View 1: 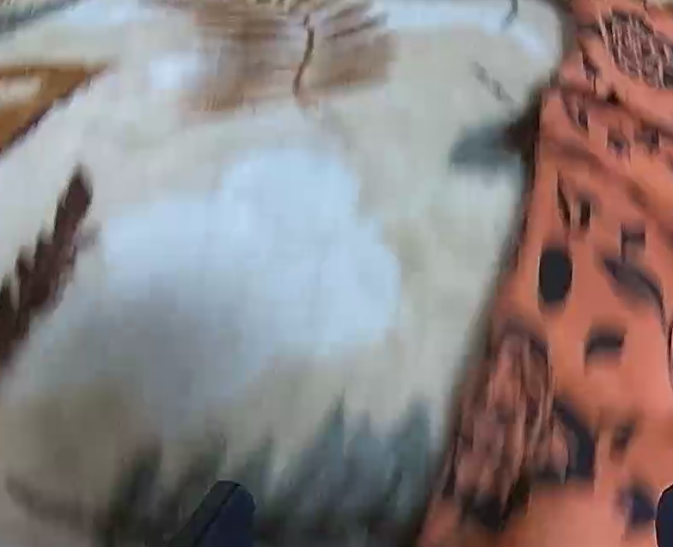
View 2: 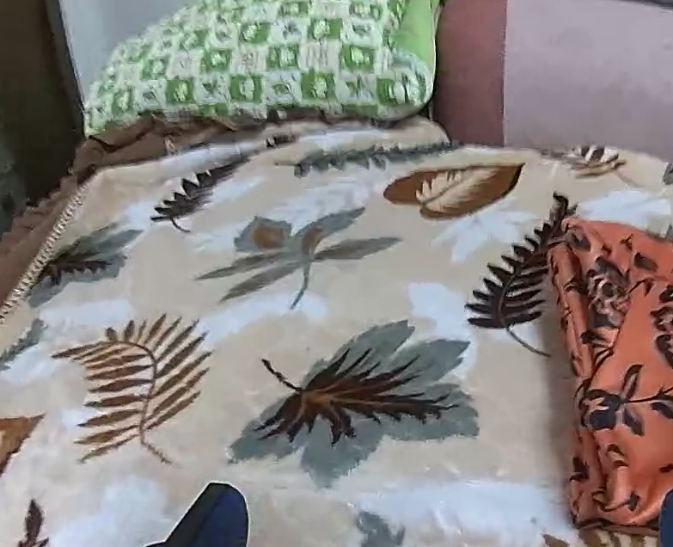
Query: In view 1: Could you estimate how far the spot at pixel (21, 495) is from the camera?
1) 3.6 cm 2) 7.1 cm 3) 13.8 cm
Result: 3
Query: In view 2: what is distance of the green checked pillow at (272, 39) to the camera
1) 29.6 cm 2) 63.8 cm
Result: 2
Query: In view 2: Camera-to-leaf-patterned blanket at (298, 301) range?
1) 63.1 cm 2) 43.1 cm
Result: 2
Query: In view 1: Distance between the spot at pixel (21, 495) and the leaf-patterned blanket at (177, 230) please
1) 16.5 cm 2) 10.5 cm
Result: 2
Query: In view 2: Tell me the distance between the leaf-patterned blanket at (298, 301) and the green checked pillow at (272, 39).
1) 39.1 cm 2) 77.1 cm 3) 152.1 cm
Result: 1
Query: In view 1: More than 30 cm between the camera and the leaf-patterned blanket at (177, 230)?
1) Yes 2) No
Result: 2
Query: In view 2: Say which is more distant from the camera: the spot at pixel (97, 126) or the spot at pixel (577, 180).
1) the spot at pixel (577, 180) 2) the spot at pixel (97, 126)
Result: 2
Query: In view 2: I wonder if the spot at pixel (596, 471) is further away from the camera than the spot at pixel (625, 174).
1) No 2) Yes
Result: 1
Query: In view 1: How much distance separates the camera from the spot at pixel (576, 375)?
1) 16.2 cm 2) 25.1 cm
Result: 1
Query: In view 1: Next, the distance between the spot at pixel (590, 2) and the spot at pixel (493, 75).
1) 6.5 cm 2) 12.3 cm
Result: 2
